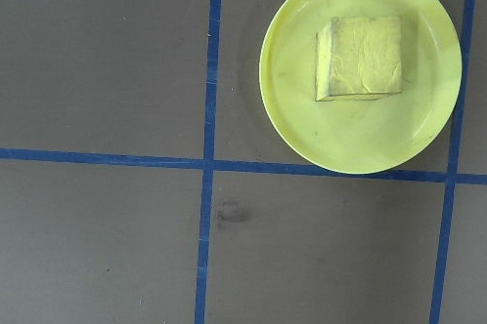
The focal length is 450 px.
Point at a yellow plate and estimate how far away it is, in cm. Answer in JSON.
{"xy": [356, 138], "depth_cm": 42.7}
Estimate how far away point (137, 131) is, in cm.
42.7
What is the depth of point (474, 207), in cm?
44.4
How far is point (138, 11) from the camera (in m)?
0.413
